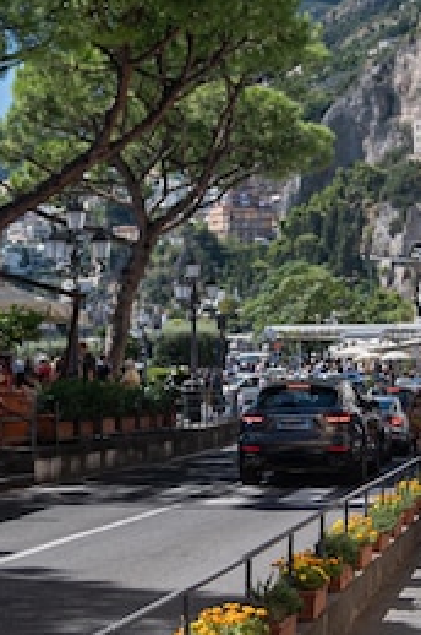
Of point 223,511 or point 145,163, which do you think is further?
point 145,163

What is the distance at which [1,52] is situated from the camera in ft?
91.1

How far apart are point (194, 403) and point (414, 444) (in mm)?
9958

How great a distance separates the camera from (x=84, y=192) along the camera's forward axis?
3884 centimetres

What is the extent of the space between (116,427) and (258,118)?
1370 cm

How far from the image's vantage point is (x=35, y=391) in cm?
2385

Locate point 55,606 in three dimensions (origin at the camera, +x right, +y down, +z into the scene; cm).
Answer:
(-115, 214, 1064)

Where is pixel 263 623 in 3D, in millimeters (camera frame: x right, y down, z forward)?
(253, 1467, 6880)

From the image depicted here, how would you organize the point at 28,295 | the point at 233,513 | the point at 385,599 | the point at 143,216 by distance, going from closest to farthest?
the point at 385,599 < the point at 233,513 < the point at 28,295 < the point at 143,216

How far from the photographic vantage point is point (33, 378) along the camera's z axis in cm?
2654

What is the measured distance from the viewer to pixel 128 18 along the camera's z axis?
2923 centimetres

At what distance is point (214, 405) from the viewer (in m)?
45.4

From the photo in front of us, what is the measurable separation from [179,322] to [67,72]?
139ft

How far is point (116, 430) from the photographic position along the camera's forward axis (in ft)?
89.8

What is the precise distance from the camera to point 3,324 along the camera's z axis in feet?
89.3

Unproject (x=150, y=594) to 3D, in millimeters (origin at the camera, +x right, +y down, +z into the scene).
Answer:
(-469, 2162, 11218)

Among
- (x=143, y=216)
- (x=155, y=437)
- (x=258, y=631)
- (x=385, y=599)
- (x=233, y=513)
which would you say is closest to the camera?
(x=258, y=631)

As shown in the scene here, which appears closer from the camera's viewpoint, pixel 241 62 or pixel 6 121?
pixel 241 62

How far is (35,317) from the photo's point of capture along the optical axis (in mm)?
26997

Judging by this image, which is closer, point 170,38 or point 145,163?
point 170,38

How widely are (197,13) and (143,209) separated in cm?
775

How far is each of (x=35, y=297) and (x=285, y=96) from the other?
52.1 feet

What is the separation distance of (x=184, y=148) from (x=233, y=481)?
16.8 m
